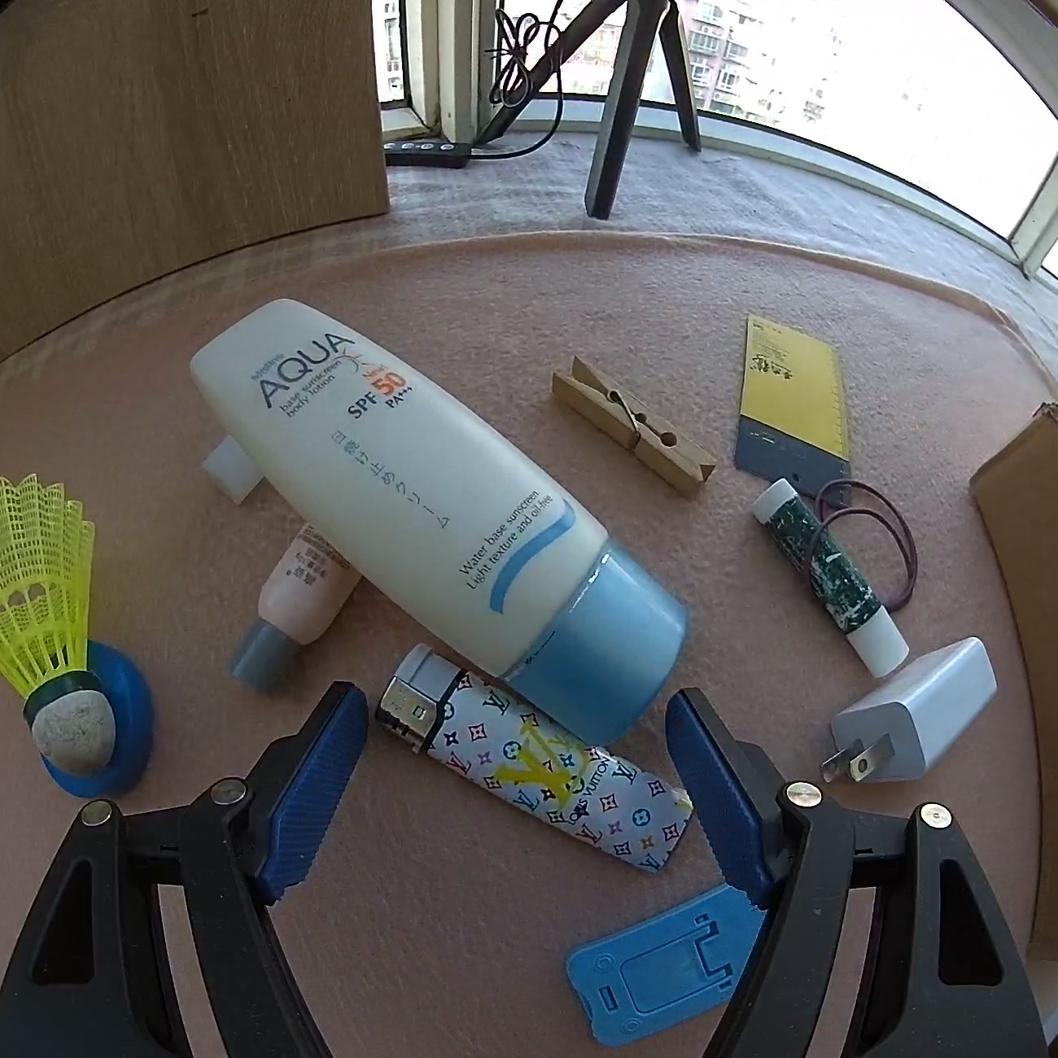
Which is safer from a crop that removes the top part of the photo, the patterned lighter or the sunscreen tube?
the patterned lighter
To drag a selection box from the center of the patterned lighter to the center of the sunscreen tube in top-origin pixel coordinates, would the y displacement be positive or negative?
negative
